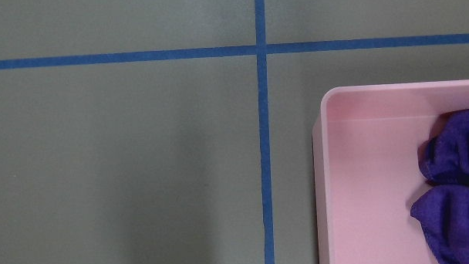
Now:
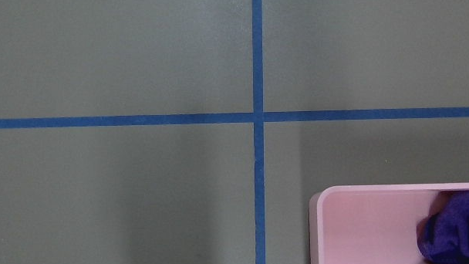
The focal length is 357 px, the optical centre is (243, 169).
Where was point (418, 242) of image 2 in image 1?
[419, 164]
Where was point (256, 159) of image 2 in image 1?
[260, 90]
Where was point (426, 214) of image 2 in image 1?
[427, 138]
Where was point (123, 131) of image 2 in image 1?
[130, 67]
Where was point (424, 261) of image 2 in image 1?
[425, 182]
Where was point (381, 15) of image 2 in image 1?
out of view
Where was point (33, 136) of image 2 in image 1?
[42, 75]
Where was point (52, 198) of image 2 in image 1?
[63, 135]
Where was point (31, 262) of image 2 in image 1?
[43, 198]
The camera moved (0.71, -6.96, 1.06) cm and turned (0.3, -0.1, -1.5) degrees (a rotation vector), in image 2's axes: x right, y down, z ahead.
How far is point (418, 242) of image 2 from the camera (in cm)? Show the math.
Same point in image 1: (419, 164)
Lens distortion: small
With the camera's turn undone = (419, 164) rotated by (-0.3, 0.1, 1.5) degrees = (420, 170)
Shift in y = 170 - 242 = -72 px
Pixels from centre = 170 - 169 = 1 px
Depth = (focal length · move down - pixels from centre · move ahead) / shift = (357 · (-6.96) - 1 · 1.06) / (-72) = (-2484.72 - 1.06) / (-72) = -2485.78 / (-72) = 34.5 cm
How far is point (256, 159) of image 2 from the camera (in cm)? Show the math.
Same point in image 1: (260, 90)
Lens distortion: small
With the camera's turn undone = (260, 90) rotated by (-0.3, 0.1, 1.5) degrees = (263, 92)
Shift in y = 92 - 159 = -67 px
Pixels from centre = 92 - 169 = -77 px
Depth = (focal length · move down - pixels from centre · move ahead) / shift = (357 · (-6.96) - (-77) · 1.06) / (-67) = (-2484.72 - (-81.62)) / (-67) = -2403.1 / (-67) = 35.9 cm
